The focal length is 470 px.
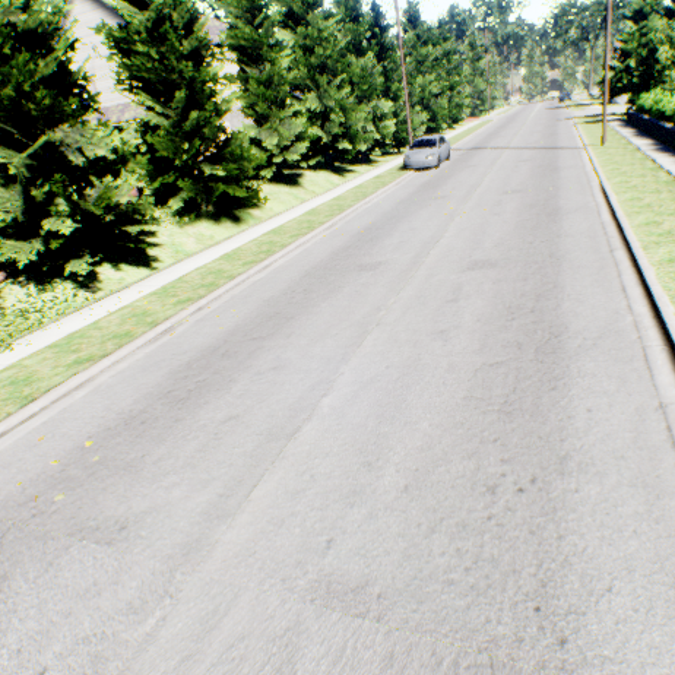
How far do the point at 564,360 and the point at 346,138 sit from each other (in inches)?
893

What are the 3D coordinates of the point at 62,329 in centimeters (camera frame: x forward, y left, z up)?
(1056, 591, 24)

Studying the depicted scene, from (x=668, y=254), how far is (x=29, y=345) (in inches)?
504

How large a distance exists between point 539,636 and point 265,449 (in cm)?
335

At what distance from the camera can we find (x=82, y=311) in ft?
37.6

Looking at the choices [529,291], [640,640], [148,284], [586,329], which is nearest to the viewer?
[640,640]

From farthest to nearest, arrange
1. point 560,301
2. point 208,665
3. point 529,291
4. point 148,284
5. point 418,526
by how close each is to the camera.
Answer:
point 148,284
point 529,291
point 560,301
point 418,526
point 208,665

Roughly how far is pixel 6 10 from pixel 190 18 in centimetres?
578

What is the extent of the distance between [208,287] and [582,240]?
900 cm

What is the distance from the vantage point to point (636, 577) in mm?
3542

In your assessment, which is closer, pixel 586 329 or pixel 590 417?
pixel 590 417

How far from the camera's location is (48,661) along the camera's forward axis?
3.94 metres

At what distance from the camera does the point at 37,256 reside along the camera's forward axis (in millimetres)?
11859

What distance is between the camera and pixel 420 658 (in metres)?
3.39

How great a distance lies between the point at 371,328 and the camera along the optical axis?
8.14 m

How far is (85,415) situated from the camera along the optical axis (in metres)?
7.23

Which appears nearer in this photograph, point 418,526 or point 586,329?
point 418,526

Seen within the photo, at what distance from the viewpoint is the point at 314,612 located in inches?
151

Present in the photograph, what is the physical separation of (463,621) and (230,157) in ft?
52.9

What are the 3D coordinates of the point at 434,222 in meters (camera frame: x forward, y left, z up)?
(14.09, -3.05, 3.61)

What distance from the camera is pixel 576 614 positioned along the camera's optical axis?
11.2ft

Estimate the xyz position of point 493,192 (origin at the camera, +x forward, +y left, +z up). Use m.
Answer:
(16.88, -5.91, 5.54)
